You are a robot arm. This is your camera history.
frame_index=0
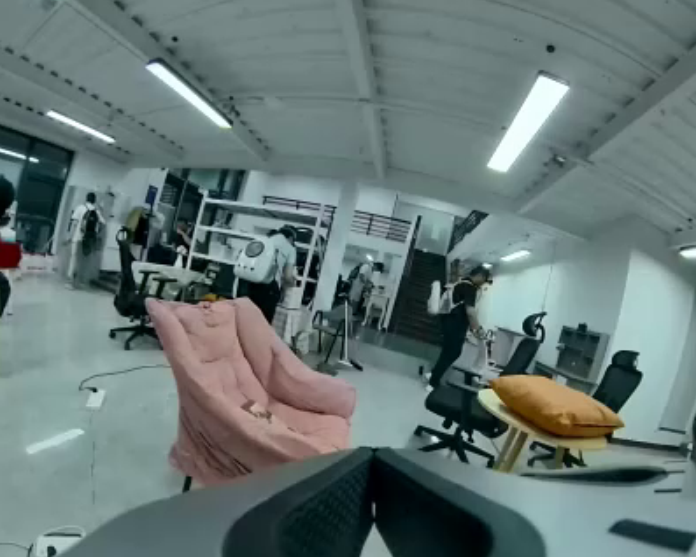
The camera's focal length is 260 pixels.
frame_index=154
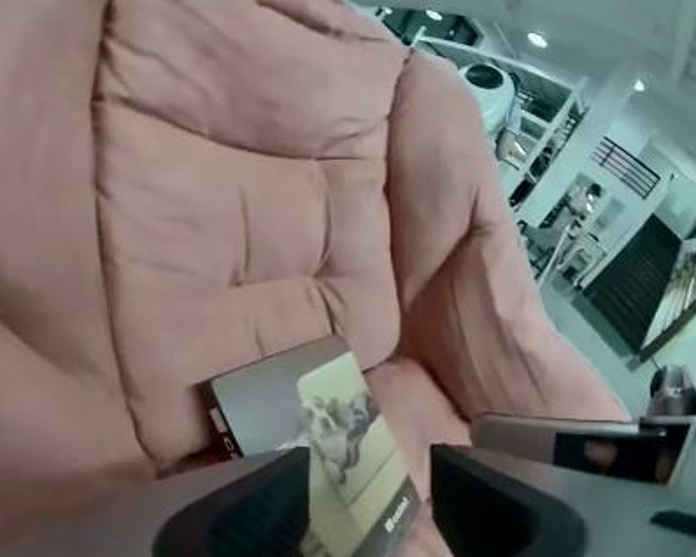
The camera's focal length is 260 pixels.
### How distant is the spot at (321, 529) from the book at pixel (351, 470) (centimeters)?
6

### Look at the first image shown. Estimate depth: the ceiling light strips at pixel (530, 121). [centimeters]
152

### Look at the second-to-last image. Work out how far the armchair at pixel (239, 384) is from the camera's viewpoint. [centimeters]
99

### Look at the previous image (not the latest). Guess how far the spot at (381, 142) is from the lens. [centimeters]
304

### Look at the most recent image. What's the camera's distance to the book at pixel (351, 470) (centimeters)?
21

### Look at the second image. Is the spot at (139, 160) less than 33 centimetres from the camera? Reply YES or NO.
YES

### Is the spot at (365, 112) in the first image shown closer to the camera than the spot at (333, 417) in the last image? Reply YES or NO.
NO

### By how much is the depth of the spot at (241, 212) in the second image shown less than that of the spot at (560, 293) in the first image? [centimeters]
327

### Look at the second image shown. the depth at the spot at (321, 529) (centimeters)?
15

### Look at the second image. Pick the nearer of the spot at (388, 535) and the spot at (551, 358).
spot at (388, 535)

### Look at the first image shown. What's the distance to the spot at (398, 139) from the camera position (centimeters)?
303

